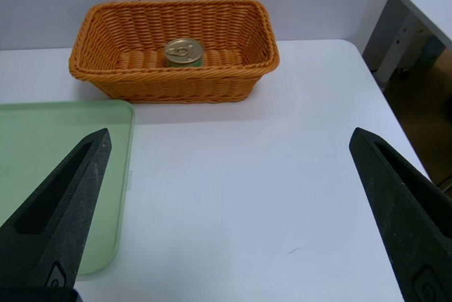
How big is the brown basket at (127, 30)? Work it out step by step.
Real size ≈ 29.0 cm
Edges: (72, 53), (277, 49)
Size in the image = √((277 − 72)² + (53 − 49)²) = 205 px
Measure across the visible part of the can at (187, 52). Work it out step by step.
Real size ≈ 6.3 cm
Edges: (164, 52), (203, 52)
Size in the image = 203 − 164 = 39 px
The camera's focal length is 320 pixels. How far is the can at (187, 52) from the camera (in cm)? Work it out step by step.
Depth = focal length × real size ÷ size in the image = 320 × 6.3 ÷ 39 = 51.7 cm
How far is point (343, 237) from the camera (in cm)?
36.3
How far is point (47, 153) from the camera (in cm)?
44.2
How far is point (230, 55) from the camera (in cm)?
55.7
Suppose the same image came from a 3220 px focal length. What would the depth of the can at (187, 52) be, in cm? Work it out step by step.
Depth = focal length × real size ÷ size in the image = 3220 × 6.3 ÷ 39 = 520.2 cm
